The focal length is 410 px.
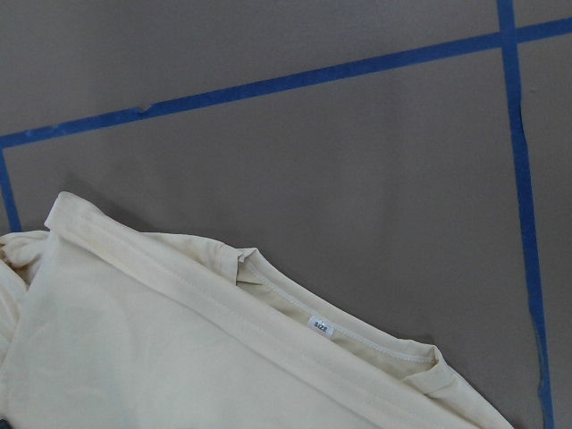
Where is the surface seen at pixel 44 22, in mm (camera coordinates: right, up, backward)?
(-183, 143, -310)

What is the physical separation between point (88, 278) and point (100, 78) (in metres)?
0.16

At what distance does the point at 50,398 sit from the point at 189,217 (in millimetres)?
203

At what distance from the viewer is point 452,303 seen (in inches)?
12.05

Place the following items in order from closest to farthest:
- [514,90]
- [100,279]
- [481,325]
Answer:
1. [514,90]
2. [481,325]
3. [100,279]

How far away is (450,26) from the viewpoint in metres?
0.28

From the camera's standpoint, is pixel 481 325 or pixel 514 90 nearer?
pixel 514 90

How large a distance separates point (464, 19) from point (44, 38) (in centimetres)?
30.5

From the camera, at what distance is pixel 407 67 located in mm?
288

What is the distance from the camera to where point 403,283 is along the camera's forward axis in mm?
308

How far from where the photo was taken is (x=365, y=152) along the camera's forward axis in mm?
298

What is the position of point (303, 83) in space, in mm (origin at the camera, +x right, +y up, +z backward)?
(12, 92, -294)

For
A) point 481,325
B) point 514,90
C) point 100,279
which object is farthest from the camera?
point 100,279

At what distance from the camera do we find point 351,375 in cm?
31.6

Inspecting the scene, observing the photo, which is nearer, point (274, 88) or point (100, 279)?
point (274, 88)

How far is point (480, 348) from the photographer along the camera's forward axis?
1.011ft

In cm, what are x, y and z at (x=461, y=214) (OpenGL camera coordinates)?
(12.5, -0.1, -29.7)

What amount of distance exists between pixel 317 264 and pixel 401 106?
0.426 feet

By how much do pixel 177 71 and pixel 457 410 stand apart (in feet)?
1.07

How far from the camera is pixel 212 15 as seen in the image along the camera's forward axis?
294mm

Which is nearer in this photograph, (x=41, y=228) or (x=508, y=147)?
(x=508, y=147)

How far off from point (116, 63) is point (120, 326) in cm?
20.5

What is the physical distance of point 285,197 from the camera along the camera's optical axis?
1.008 feet
